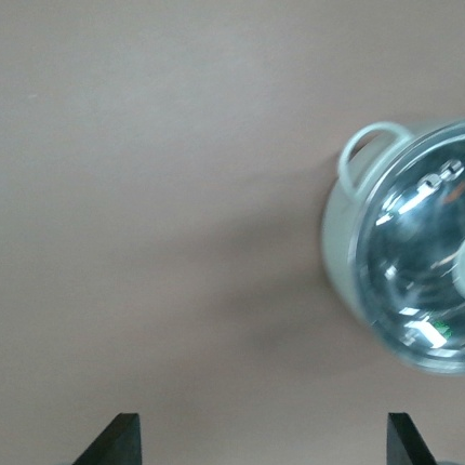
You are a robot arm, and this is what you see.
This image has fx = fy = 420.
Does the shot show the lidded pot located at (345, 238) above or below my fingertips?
Above.
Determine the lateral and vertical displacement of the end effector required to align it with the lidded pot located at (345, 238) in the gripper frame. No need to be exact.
6 cm to the right and 7 cm up.
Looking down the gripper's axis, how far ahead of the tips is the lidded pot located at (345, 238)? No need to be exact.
23 cm.
